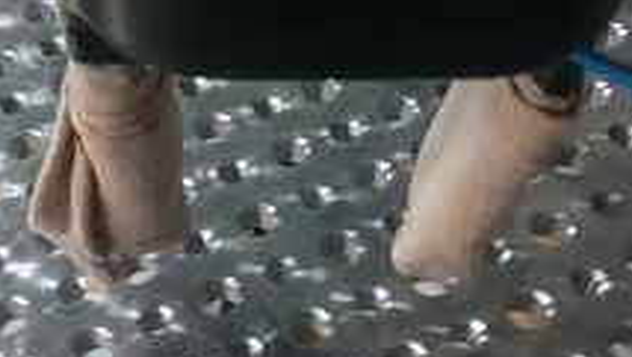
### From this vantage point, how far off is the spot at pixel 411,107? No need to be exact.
about 0.22 m

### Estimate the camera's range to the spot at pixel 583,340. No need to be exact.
about 0.18 m

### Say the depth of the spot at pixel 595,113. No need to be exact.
about 0.22 m

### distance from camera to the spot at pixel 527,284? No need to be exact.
about 0.19 m

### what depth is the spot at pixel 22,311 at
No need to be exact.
about 0.19 m

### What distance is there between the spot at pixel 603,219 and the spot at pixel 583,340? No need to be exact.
about 0.03 m

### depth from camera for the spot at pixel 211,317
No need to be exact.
about 0.19 m

